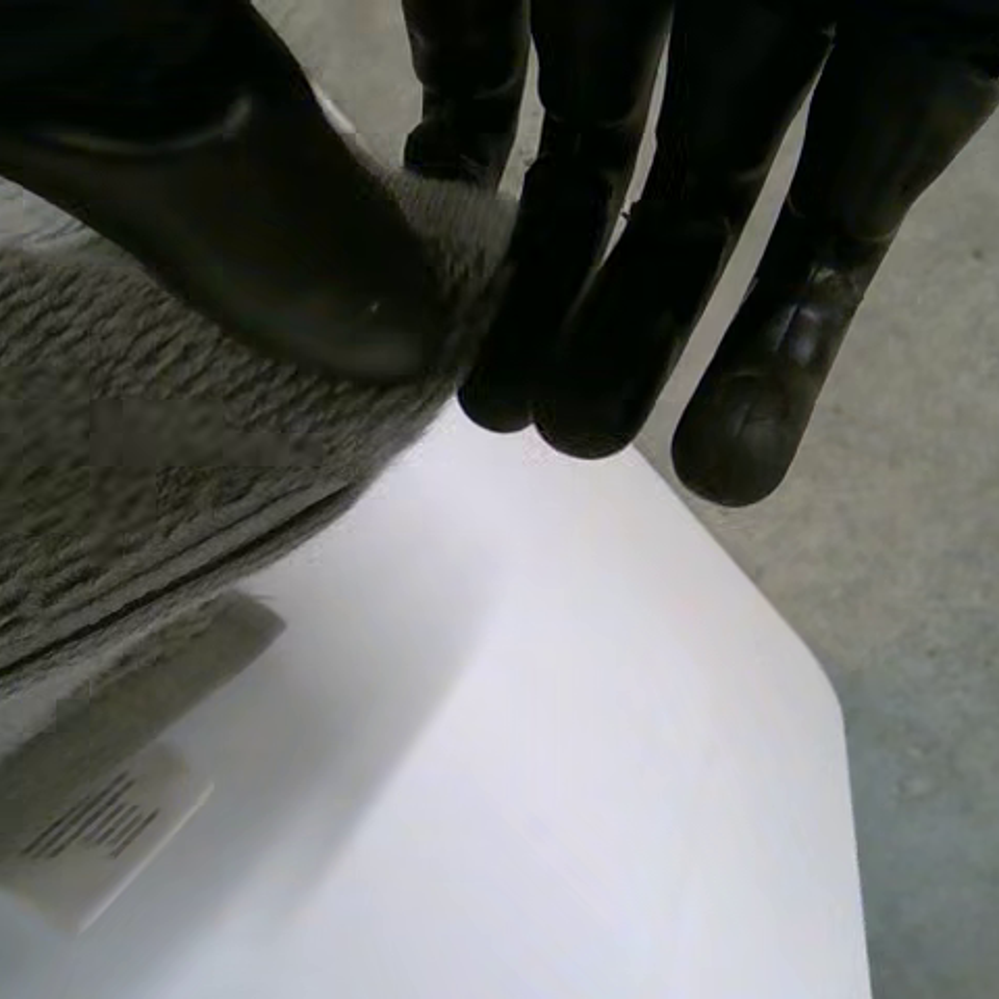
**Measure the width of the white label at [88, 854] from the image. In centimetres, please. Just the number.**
2.0

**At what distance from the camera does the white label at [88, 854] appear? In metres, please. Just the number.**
0.170

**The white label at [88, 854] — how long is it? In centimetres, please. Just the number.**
4.2

